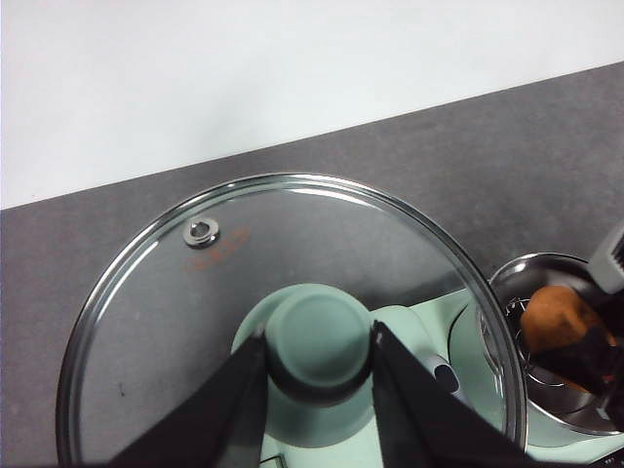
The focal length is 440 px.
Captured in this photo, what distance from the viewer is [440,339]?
0.461 m

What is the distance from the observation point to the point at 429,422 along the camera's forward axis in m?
0.076

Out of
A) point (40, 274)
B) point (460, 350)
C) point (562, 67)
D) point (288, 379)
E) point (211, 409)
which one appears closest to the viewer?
point (211, 409)

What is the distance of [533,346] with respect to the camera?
380mm

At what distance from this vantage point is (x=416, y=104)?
2.300 feet

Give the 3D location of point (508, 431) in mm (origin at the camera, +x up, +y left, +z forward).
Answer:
(-68, -65, 153)

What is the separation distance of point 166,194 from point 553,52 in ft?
2.113

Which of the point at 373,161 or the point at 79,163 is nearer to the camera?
the point at 79,163

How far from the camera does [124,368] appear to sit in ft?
1.364

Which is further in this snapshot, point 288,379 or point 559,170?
point 559,170

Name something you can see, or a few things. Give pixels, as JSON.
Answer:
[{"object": "glass lid", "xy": [155, 322]}]

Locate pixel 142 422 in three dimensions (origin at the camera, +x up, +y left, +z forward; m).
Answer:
(-0.178, 0.167, 0.421)

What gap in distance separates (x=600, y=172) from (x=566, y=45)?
0.221 m

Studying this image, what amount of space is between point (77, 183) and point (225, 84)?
23.9 centimetres

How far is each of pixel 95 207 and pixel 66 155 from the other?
0.075 metres

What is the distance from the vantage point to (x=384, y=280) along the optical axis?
515 millimetres

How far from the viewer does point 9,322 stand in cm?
49.7

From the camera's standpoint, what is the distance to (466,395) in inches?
15.84
